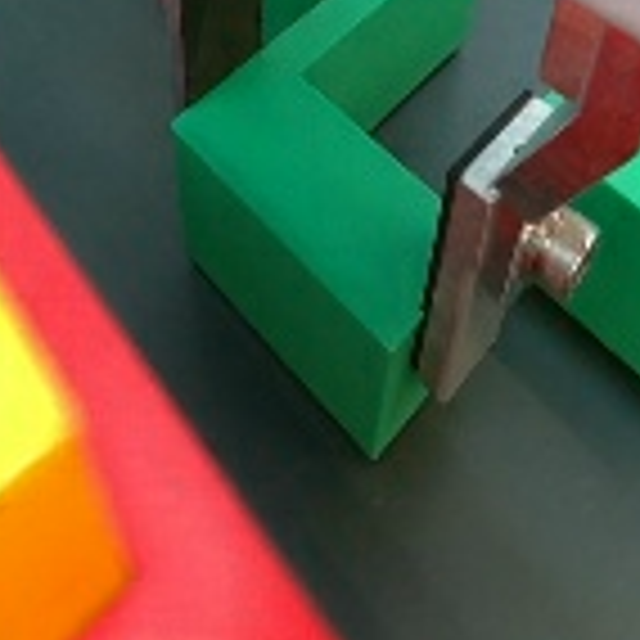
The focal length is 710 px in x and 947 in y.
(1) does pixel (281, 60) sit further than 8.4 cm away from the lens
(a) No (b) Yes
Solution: b
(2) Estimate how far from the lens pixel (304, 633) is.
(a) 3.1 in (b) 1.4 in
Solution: a
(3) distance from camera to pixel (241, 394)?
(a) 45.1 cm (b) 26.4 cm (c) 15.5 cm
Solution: c
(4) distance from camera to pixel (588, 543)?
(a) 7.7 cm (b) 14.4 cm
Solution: b
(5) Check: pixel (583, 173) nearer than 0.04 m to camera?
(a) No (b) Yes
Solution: a
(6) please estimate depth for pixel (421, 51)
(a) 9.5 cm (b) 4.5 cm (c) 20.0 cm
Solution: c
